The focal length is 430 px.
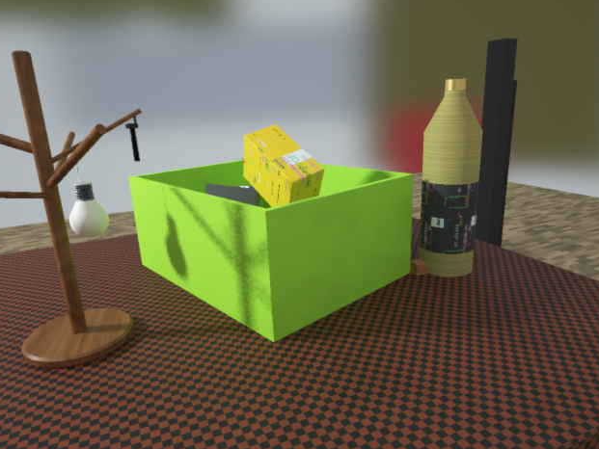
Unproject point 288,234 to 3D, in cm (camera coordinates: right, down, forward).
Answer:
(-1.3, 1.2, 51.9)

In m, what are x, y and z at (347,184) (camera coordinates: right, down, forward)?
(0.088, -0.073, 0.776)

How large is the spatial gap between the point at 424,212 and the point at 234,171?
41.6 centimetres

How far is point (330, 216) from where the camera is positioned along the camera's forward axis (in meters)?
0.564

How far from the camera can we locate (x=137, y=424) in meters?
0.406

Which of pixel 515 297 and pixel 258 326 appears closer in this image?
pixel 258 326

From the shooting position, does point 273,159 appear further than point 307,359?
Yes

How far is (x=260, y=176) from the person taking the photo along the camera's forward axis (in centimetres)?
65.4

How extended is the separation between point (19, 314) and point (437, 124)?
2.277 ft

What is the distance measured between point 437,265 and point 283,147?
1.048 ft

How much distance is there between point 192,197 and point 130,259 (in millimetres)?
320

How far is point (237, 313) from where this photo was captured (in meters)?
0.587

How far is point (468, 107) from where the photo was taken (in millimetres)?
650

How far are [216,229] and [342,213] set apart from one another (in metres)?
0.173

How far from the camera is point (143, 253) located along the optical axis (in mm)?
805

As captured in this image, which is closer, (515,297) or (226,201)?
(226,201)

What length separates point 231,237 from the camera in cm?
55.6

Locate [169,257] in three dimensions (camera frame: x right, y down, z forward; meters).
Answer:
(-0.219, 0.056, 0.718)

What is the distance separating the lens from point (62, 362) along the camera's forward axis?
49.6cm

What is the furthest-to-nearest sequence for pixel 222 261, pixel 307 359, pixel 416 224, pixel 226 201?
pixel 416 224 → pixel 222 261 → pixel 226 201 → pixel 307 359

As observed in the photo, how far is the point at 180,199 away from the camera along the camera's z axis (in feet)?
2.095

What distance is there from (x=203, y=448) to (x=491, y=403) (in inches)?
10.83

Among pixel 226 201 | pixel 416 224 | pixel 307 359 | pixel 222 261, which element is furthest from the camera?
pixel 416 224
